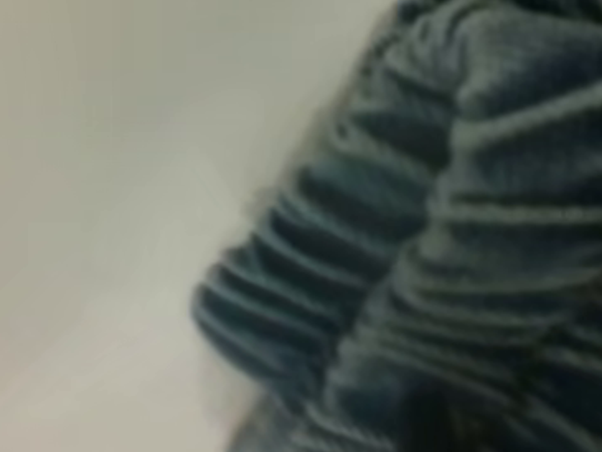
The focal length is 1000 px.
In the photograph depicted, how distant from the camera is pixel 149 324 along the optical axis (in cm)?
16.2

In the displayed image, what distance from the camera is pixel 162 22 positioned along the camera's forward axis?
14.5 centimetres

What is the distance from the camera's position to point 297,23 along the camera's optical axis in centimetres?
14.5

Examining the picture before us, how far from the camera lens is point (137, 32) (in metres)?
0.146

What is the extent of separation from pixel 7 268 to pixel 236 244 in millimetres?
36

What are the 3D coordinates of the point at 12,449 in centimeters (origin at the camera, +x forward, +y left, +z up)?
(16.8, 4.8, -3.7)

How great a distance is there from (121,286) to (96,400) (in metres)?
0.021

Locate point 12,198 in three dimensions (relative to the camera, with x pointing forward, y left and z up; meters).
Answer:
(0.154, 0.044, 0.004)

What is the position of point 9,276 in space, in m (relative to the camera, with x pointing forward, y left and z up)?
(0.158, 0.046, -0.008)

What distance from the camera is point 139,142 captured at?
0.496 ft

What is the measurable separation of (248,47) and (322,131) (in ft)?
0.054

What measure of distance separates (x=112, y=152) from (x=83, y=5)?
0.022 meters

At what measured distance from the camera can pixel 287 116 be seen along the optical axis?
0.488 feet

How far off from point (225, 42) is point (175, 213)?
0.028 metres

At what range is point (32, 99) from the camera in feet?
0.491

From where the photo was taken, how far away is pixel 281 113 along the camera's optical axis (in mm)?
149

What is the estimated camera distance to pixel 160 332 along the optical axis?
0.162 m
